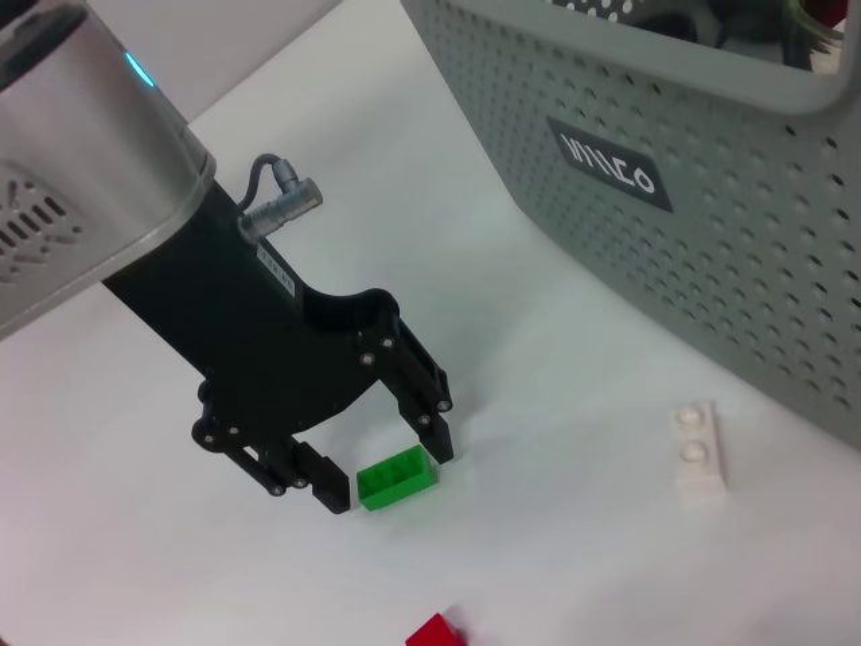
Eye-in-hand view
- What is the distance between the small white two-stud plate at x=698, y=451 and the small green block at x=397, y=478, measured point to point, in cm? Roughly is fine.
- 13 centimeters
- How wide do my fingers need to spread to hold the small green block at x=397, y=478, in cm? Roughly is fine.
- Approximately 2 centimeters.
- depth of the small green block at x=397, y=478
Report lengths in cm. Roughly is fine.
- Looks like 35 centimeters.
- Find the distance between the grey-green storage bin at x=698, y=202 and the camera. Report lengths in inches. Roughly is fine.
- I'd say 9 inches.
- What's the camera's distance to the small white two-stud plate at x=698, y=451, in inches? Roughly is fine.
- Roughly 11 inches from the viewpoint.
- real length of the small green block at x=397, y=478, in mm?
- I make the small green block at x=397, y=478 about 36 millimeters.
